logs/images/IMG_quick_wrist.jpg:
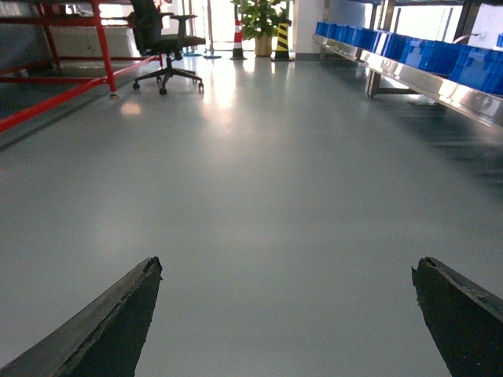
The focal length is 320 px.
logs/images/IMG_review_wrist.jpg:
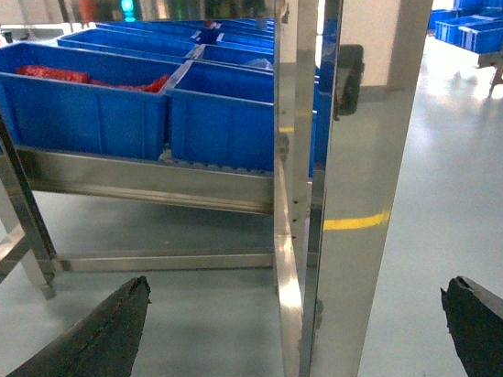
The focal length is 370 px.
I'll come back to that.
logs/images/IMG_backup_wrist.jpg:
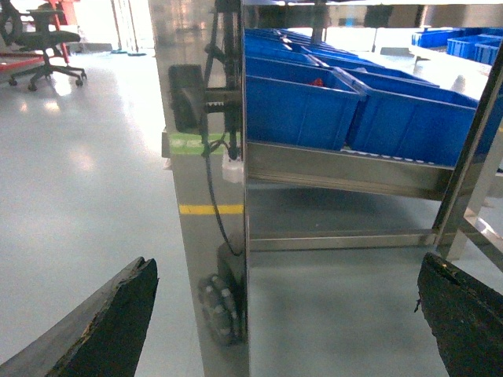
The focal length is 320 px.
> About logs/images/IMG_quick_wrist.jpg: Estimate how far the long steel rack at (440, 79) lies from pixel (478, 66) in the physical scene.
That's roughly 0.17 m.
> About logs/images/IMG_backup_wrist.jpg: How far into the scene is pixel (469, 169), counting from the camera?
Its depth is about 0.77 m.
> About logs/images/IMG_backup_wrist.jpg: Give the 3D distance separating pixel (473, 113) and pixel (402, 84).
It comes to 0.34 m.
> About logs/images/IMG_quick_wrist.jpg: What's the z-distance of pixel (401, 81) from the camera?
That's 1.83 m.
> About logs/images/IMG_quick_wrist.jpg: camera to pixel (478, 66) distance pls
The depth is 1.32 m.
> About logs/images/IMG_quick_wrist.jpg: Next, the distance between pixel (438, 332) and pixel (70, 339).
About 0.09 m, straight-line.
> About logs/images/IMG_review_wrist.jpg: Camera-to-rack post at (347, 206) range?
Around 0.19 m.
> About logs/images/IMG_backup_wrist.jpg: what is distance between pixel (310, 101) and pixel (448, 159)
They're about 0.47 m apart.
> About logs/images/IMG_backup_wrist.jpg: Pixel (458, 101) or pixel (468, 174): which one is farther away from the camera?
I think pixel (458, 101).
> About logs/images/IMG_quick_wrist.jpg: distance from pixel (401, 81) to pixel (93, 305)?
Approximately 2.08 m.
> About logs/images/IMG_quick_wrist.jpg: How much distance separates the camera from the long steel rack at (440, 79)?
Close to 1.48 m.
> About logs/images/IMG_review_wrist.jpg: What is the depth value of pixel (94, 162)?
That's 0.85 m.
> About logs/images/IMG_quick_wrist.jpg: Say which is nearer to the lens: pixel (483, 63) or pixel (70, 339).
It looks like pixel (70, 339) is nearer.
